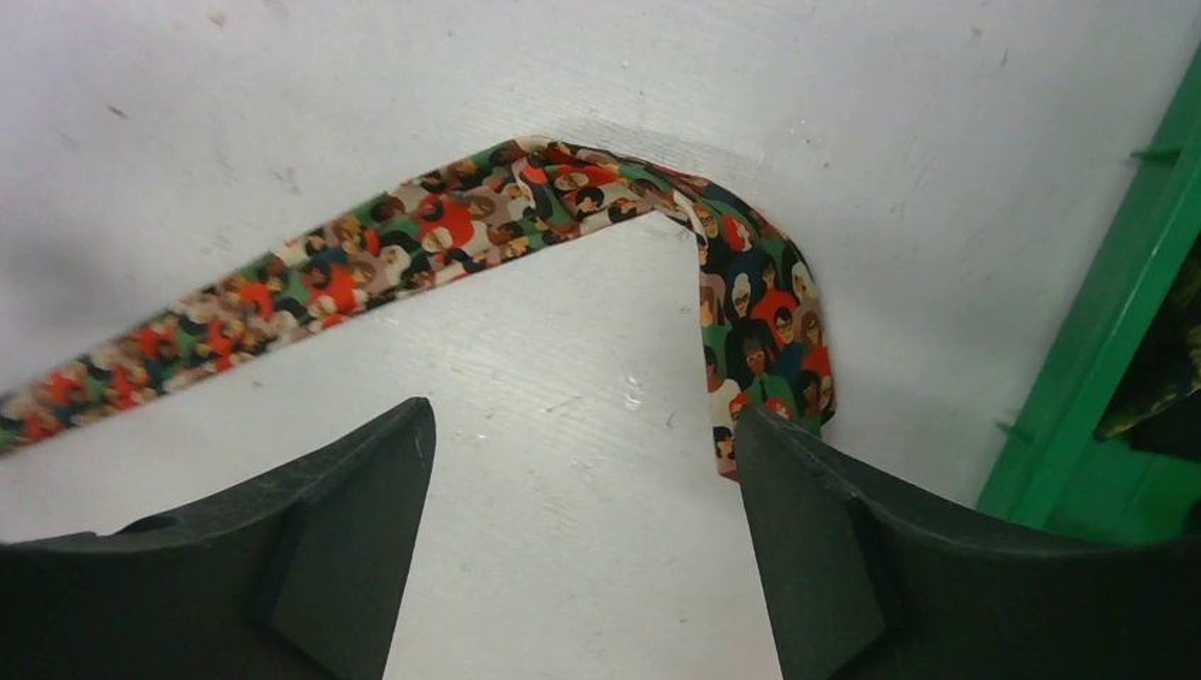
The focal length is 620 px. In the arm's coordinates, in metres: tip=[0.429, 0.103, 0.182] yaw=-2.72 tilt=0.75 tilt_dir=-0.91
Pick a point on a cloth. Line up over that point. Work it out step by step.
Cloth: pixel (536, 191)
Spot straight below the gripper: (661, 325)
Gap right in the picture: about -0.063 m
Gap up in the picture: about 0.067 m
Picture right, in the arm's axes = (cos(yaw), sin(yaw)) = (cos(-2.72), sin(-2.72)) = (-0.912, -0.409)
Picture up, in the arm's axes = (-sin(yaw), cos(yaw)) = (0.409, -0.912)
Move = gap right * picture right + gap up * picture up = -0.063 * (-0.912, -0.409) + 0.067 * (0.409, -0.912) = (0.085, -0.035) m
Target = tip + move = (0.429, 0.103) + (0.085, -0.035) = (0.514, 0.068) m
Length of the move = sqrt(0.085^2 + (-0.035)^2) = 0.092 m
Lined up before the move (within 0.02 m)? 0.092 >= 0.02, so no
